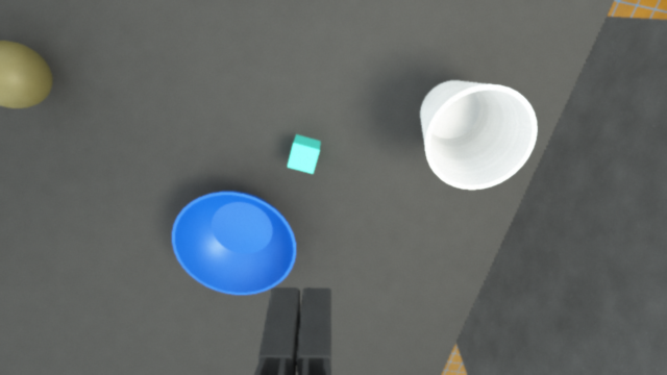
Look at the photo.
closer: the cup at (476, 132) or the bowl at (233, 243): the cup
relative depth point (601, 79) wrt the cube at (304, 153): 334 millimeters
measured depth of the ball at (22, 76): 316 millimeters
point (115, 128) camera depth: 382 millimeters
